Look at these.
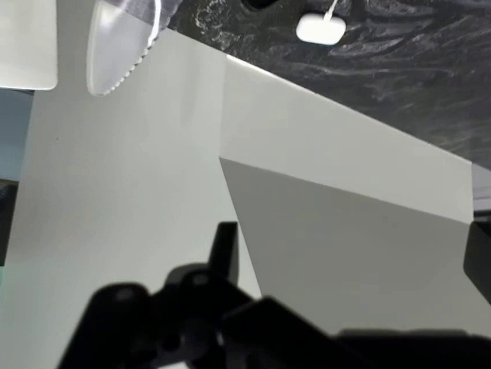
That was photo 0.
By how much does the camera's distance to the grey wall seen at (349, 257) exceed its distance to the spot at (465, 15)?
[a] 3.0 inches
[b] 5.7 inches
b
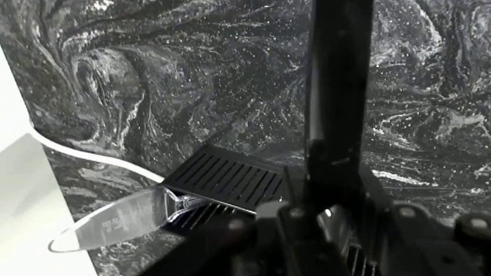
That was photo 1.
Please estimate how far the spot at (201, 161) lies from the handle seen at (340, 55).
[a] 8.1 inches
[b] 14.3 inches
b
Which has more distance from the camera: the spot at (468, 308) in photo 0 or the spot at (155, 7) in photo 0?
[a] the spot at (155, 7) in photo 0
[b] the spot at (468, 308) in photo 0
b
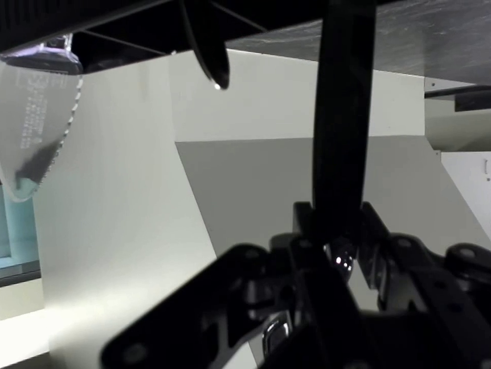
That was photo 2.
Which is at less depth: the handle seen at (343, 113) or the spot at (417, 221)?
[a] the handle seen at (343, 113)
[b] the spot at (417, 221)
a
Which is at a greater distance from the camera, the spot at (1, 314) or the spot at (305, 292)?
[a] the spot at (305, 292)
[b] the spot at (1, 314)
b
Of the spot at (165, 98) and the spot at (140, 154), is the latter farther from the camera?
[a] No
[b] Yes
b
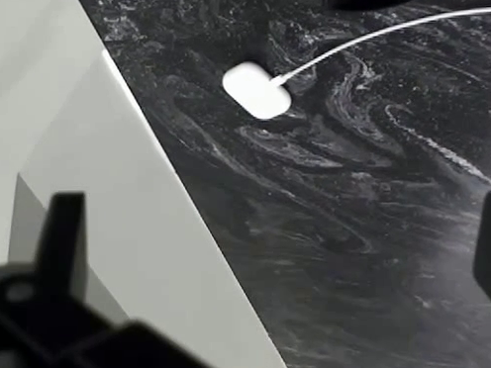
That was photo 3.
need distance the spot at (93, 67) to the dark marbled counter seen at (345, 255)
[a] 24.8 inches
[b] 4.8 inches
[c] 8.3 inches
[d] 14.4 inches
d
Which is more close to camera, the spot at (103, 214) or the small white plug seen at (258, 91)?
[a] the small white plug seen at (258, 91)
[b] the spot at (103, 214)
a
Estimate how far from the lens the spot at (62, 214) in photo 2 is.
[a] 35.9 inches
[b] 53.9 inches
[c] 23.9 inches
b
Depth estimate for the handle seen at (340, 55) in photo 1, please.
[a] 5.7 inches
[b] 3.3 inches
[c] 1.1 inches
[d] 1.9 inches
a
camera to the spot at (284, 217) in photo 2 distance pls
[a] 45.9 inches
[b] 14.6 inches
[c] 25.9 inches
c
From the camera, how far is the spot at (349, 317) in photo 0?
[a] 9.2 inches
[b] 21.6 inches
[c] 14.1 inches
b
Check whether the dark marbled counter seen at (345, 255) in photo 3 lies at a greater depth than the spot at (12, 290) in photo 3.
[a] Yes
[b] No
a
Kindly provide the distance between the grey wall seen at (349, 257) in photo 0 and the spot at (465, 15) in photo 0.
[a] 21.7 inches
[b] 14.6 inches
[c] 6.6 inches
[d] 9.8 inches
b
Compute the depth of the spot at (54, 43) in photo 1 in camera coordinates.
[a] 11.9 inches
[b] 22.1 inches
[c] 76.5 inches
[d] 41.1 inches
b
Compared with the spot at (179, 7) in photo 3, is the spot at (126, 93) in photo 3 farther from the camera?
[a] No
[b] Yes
b
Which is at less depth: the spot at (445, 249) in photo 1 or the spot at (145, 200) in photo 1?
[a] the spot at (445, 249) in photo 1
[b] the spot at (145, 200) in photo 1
a
